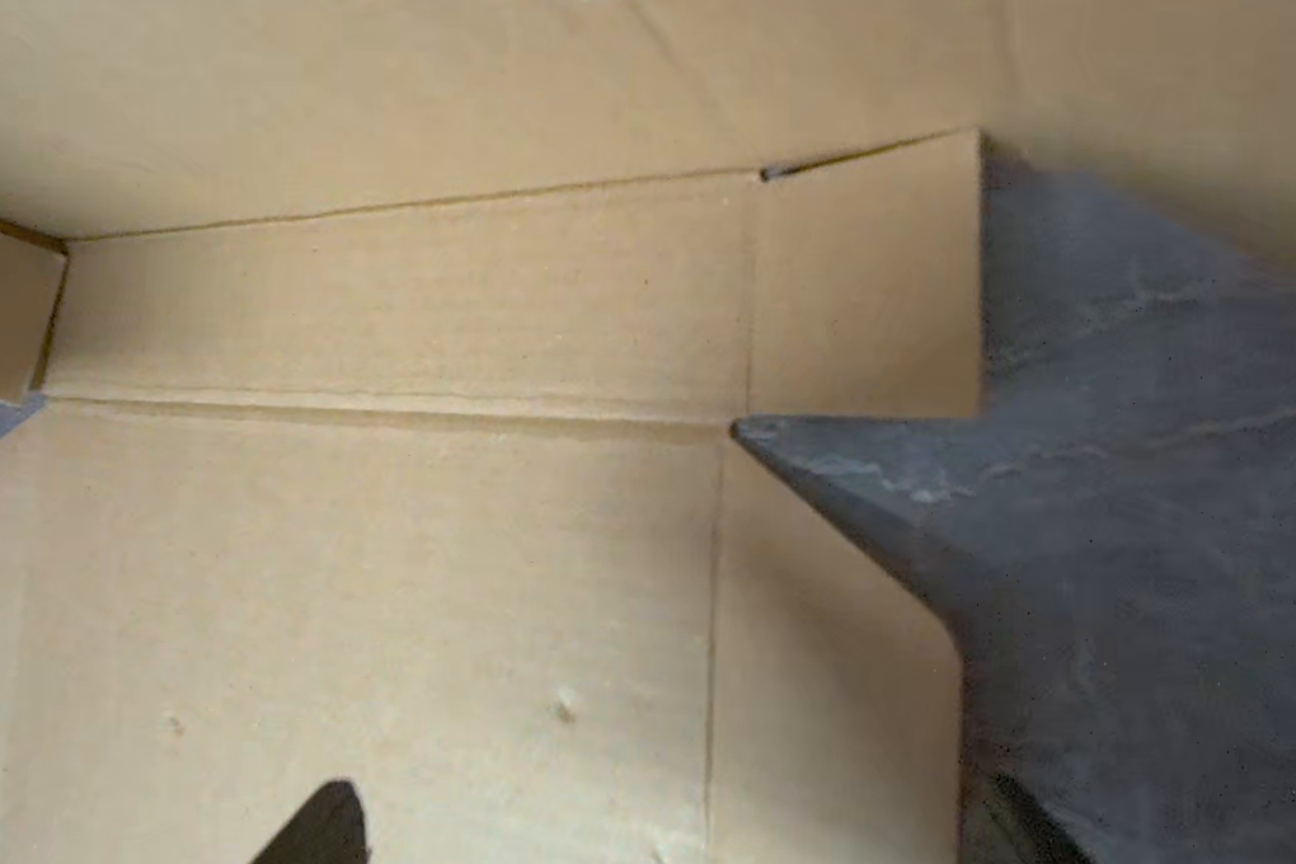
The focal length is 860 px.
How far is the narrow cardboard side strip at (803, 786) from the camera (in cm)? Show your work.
Real span ≈ 3.6 cm
Edge pixels: (709, 785), (957, 790)
Span in the image = √((957 − 709)² + (790 − 785)²) = 248 px
Distance from the camera = focal length × real span ÷ span in the image = 860 × 3.6 ÷ 248 = 12.5 cm
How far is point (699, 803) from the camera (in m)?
0.13
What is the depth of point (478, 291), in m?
0.16
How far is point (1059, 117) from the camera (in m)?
0.11
